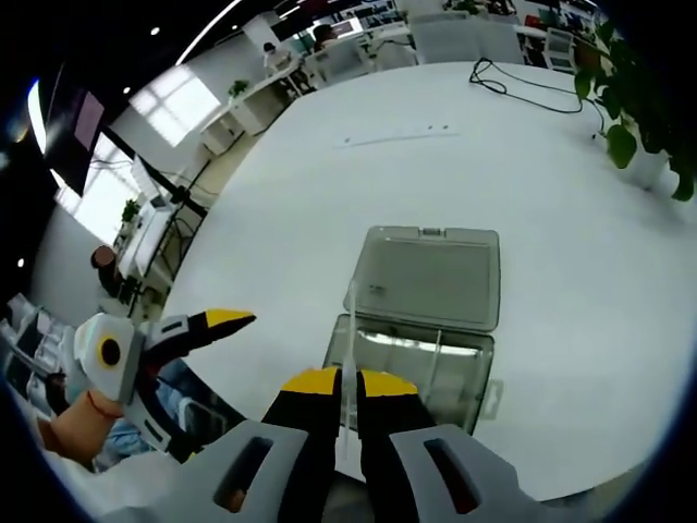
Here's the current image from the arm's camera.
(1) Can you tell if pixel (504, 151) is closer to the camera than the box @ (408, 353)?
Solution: no
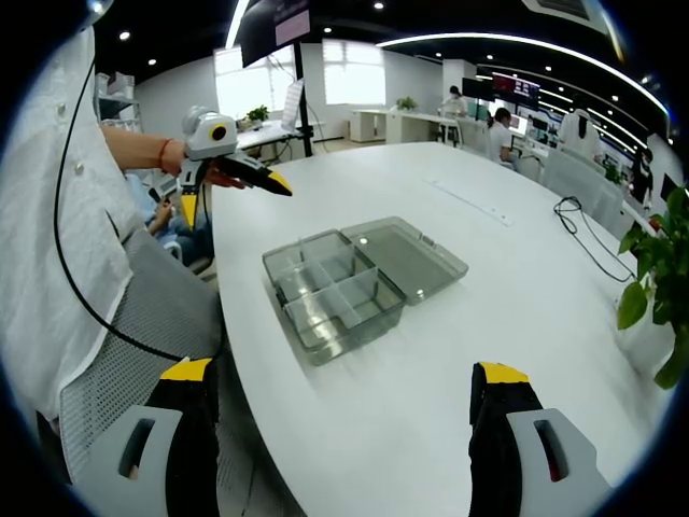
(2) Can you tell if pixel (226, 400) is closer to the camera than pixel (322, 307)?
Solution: yes
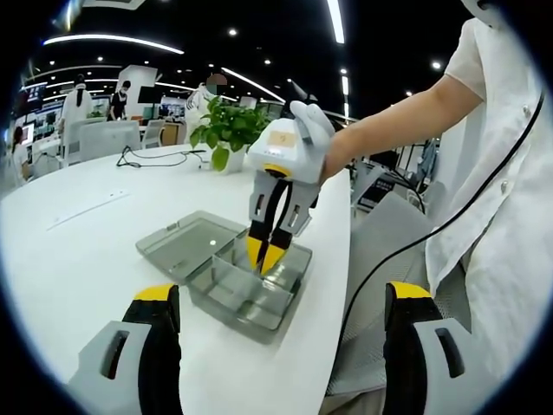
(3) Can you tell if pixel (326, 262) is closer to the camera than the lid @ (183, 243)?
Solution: no
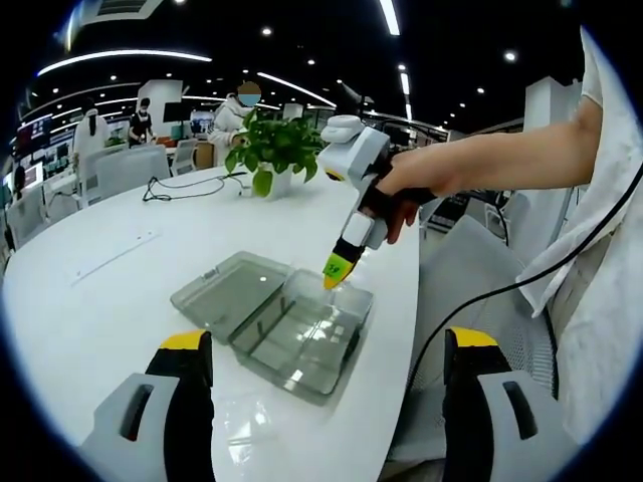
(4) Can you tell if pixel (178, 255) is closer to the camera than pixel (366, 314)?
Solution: no
